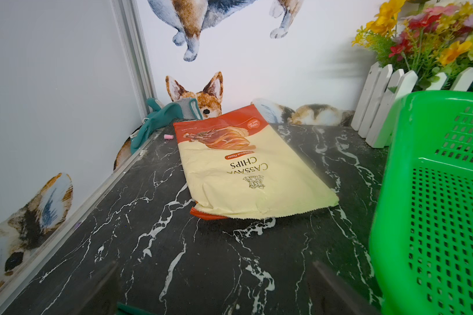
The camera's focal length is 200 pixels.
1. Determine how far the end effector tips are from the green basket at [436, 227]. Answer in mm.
278 millimeters
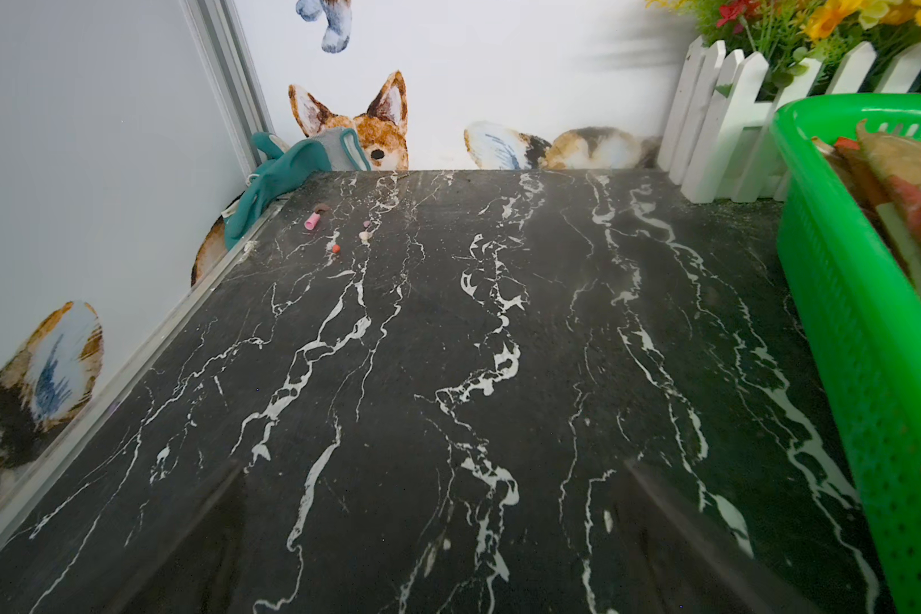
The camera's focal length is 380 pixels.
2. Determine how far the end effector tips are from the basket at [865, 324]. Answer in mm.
166 millimeters
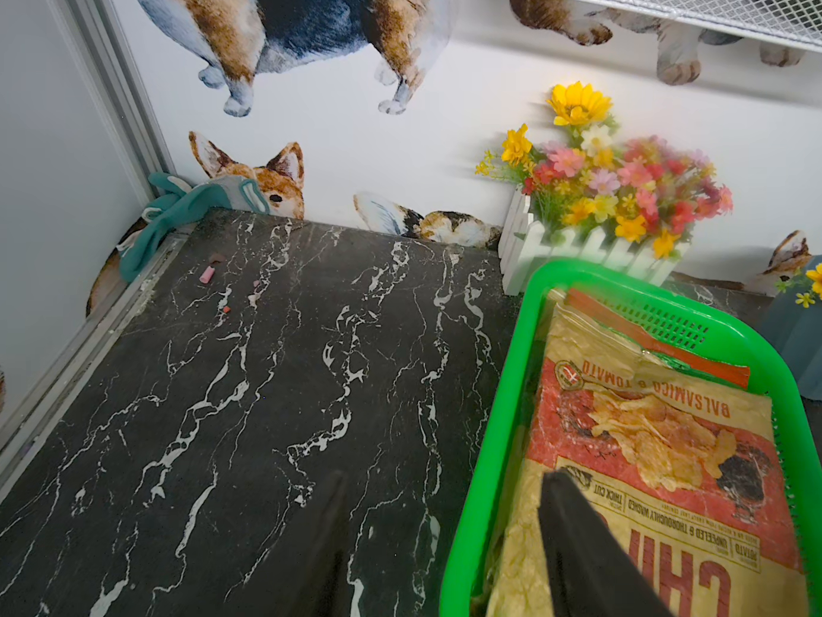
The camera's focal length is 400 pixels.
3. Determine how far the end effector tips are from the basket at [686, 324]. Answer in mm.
427 millimeters
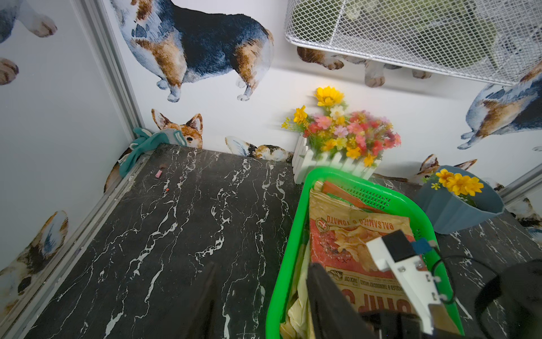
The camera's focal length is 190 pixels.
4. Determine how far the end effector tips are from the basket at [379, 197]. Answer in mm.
441 millimeters
